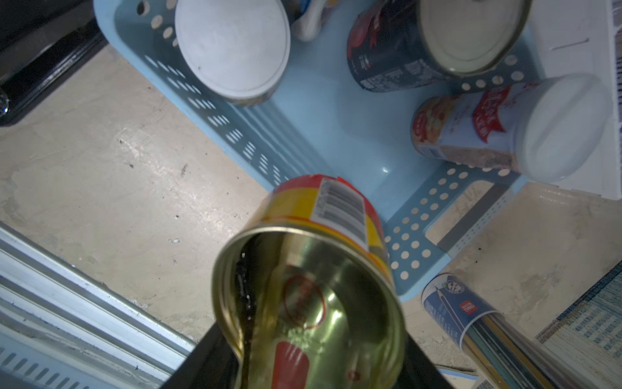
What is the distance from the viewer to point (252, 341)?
7.2cm

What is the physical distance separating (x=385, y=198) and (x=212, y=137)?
8.34 inches

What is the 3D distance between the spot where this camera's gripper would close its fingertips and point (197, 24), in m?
0.16

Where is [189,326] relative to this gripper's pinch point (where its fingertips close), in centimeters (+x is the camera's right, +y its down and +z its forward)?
(-14.4, 10.1, 16.9)

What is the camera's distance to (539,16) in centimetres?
20.3

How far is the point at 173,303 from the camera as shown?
0.25 metres

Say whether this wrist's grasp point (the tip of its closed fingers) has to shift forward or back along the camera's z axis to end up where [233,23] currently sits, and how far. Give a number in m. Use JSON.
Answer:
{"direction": "forward", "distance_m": 0.036}

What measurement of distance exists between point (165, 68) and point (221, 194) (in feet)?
0.39

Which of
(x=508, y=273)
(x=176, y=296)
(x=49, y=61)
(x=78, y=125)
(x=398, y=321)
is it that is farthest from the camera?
(x=508, y=273)

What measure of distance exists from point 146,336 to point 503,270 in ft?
1.72

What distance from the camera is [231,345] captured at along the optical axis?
65mm

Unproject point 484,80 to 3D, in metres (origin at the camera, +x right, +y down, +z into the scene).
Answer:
(0.172, -0.101, 0.211)

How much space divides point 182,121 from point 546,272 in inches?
23.62

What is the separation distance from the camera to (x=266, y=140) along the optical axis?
224mm

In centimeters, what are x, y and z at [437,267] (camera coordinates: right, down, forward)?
(12.3, 6.6, 20.7)

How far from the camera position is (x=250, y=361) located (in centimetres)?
7.1

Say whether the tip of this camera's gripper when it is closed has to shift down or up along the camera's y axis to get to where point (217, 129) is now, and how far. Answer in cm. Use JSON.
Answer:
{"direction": "up", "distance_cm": 9.0}

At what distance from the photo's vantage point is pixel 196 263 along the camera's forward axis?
0.24 m

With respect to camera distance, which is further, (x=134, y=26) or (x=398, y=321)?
(x=134, y=26)

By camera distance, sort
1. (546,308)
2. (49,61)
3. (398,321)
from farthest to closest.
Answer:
(546,308), (49,61), (398,321)

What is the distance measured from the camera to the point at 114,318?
0.790 feet

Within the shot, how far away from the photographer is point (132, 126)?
0.20 m

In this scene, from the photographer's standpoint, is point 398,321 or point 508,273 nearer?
point 398,321

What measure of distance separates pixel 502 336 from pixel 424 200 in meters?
0.16

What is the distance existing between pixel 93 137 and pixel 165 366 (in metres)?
0.26

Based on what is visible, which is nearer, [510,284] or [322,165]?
[322,165]

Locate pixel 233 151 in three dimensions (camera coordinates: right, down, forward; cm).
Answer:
(-4.8, -2.5, 14.1)
